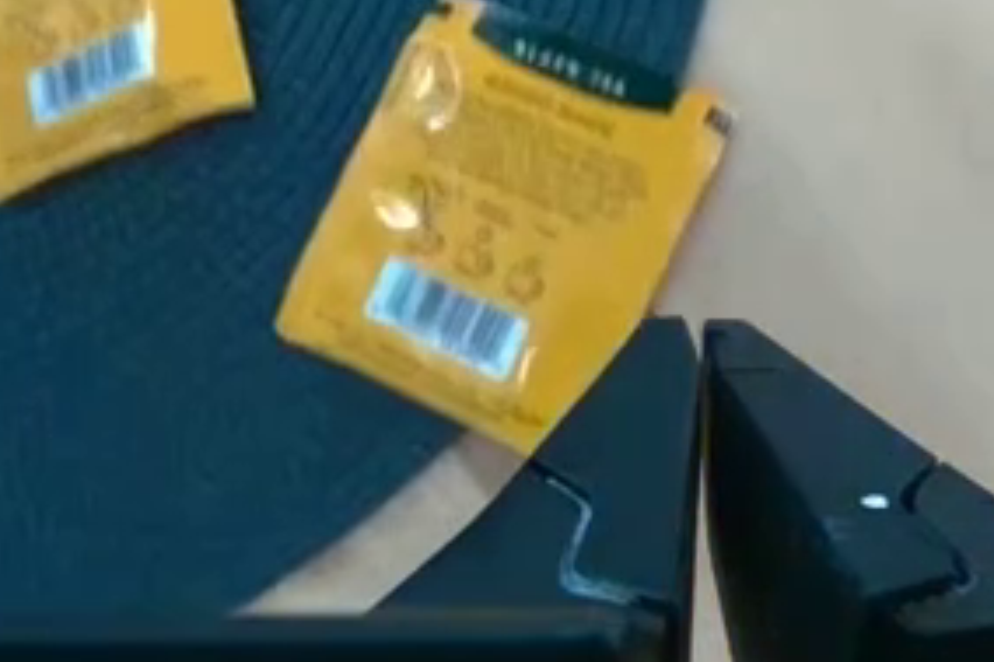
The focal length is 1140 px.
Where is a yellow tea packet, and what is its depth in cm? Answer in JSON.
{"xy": [502, 208], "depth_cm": 21.4}
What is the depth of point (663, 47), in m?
0.221
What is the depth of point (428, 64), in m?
0.225
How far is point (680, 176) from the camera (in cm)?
21.2
